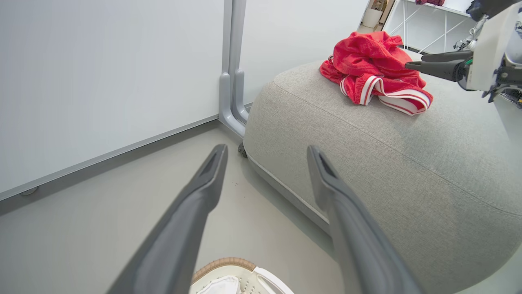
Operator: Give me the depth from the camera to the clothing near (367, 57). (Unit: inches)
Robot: Around 14.5 in.
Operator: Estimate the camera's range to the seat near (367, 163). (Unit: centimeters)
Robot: 34.7 cm from the camera.
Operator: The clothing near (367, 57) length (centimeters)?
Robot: My estimate is 20.3 cm.
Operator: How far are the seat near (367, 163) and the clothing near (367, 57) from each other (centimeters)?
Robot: Approximately 19.7 cm.
